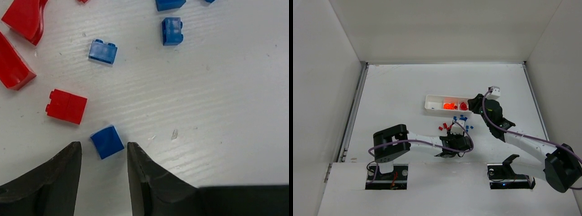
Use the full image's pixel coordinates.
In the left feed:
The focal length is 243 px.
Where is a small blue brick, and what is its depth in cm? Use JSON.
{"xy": [107, 141], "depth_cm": 15.2}
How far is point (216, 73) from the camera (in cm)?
16.3
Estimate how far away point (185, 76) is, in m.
0.161
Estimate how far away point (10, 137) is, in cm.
15.1
